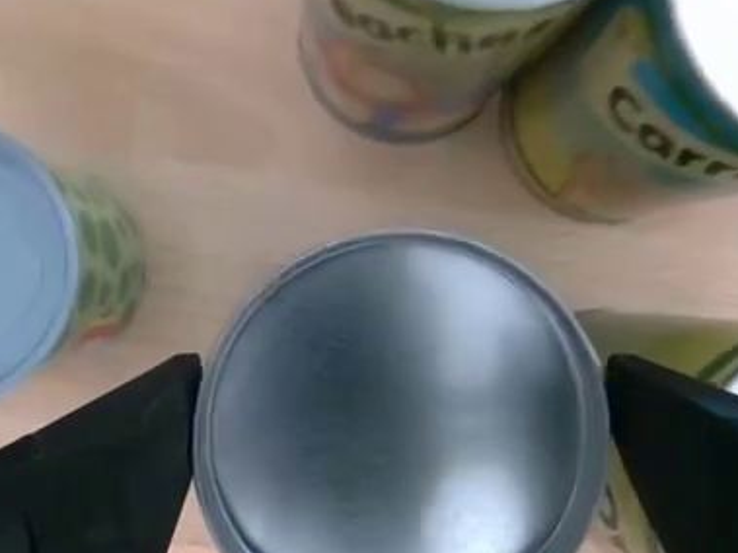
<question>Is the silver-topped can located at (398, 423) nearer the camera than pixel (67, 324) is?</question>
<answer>yep</answer>
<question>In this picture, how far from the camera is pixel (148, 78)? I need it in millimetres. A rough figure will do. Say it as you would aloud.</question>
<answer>one hundred ninety-eight millimetres</answer>
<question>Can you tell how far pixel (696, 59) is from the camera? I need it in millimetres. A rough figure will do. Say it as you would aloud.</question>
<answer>one hundred ten millimetres</answer>
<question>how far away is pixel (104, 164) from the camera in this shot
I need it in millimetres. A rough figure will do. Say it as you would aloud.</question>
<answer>one hundred ninety-five millimetres</answer>
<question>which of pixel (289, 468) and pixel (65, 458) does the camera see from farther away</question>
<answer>pixel (289, 468)</answer>
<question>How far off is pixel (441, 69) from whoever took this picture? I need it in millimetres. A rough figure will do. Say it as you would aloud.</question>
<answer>one hundred thirty-seven millimetres</answer>
